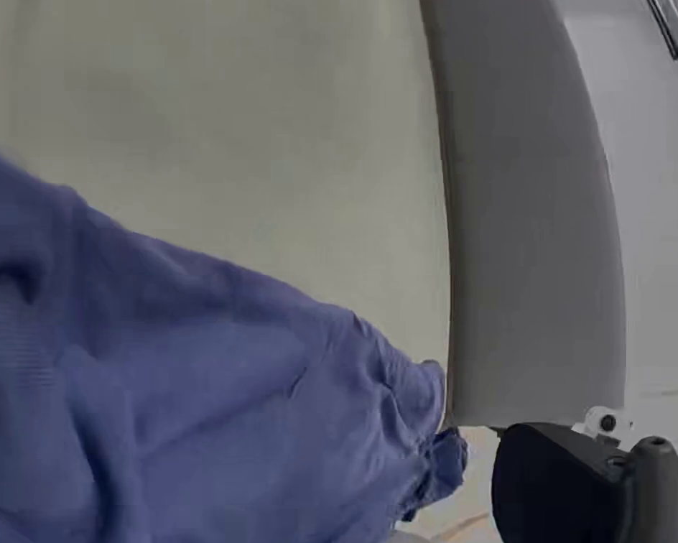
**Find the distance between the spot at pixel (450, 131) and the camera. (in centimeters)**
117.0 centimeters

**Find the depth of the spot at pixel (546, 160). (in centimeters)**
106.2 centimeters

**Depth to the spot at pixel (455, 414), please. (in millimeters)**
1044 millimeters

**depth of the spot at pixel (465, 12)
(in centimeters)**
122.1 centimeters

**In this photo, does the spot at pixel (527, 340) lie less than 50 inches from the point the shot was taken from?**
yes

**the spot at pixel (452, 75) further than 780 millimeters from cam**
yes

